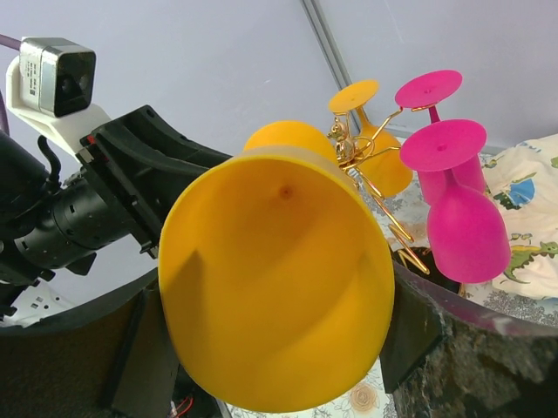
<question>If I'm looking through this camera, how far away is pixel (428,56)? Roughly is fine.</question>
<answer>About 68 centimetres.</answer>
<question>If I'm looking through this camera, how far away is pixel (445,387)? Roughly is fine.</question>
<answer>About 7 centimetres.</answer>
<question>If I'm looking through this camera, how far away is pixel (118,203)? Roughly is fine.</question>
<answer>About 22 centimetres.</answer>
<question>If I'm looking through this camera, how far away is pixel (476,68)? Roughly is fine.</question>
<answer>About 62 centimetres.</answer>
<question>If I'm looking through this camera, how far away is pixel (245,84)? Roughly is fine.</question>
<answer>About 82 centimetres.</answer>
